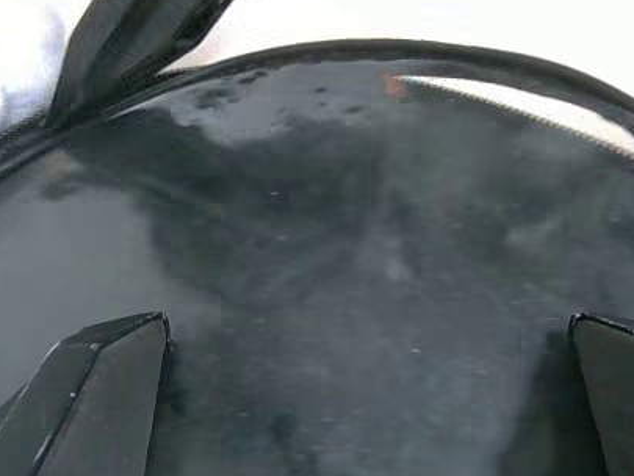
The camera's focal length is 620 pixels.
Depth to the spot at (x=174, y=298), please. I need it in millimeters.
112 millimeters
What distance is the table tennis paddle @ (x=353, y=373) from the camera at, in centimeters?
10.1 centimeters
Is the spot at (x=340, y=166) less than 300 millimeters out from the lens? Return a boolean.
true
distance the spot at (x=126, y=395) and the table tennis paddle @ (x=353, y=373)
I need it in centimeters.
3.8 centimeters
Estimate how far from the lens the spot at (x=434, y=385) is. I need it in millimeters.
99 millimeters
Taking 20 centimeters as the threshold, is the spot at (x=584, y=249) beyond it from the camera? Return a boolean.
false
